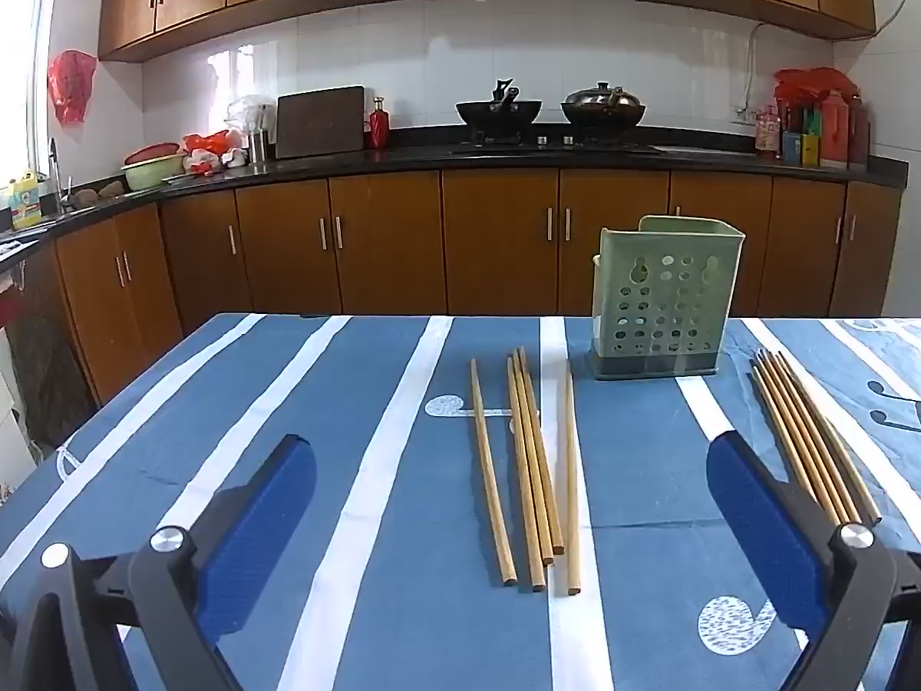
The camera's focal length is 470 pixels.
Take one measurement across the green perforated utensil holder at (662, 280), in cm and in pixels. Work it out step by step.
Real span ≈ 15.7 cm
Opposite edges: (667, 376), (669, 217)
Apparent span = √((669 − 667)² + (376 − 217)²) = 159 px
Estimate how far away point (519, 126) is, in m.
1.64
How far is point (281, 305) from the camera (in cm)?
160.7
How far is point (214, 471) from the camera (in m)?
0.30
